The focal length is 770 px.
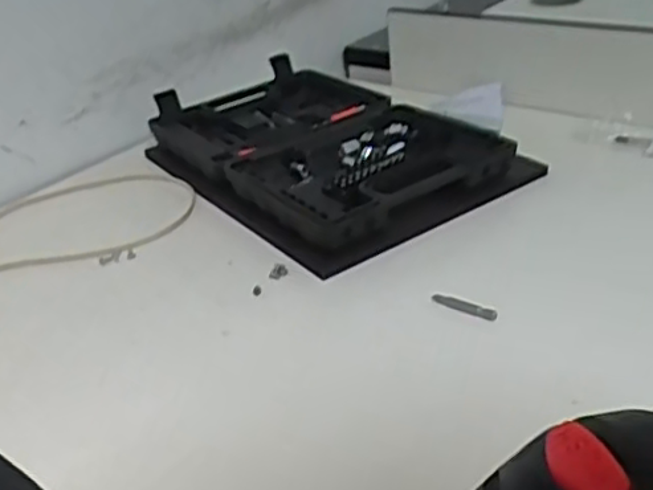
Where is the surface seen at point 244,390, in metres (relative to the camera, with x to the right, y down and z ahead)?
(-0.052, 0.092, 0.487)

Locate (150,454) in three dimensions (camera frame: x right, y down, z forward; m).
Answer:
(-0.102, 0.122, 0.445)

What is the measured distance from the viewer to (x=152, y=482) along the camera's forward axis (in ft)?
1.411

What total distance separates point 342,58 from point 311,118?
34.5 cm

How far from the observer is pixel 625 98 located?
0.702 metres

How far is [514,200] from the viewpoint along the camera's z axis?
2.199 feet

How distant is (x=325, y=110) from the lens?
0.844m

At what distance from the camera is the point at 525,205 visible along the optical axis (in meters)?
0.681

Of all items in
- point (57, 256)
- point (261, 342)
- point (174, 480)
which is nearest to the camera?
point (174, 480)

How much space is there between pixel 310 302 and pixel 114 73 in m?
0.417

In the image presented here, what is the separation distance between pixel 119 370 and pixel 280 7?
0.618 meters

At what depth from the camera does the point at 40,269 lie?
25.35 inches

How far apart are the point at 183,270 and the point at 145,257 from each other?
4.3cm

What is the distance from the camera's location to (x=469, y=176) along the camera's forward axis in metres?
0.644

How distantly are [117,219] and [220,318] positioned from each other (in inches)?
9.27

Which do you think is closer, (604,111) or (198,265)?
(198,265)

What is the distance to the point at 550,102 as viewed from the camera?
2.658 ft

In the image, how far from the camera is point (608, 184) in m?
0.710

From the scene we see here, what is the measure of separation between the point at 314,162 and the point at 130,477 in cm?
36.6

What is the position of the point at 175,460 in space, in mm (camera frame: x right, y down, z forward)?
(-87, 123, 439)

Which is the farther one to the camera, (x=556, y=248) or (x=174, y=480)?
(x=556, y=248)

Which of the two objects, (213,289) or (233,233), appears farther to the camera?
(233,233)

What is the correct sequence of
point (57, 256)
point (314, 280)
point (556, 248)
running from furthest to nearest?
point (556, 248) > point (57, 256) > point (314, 280)
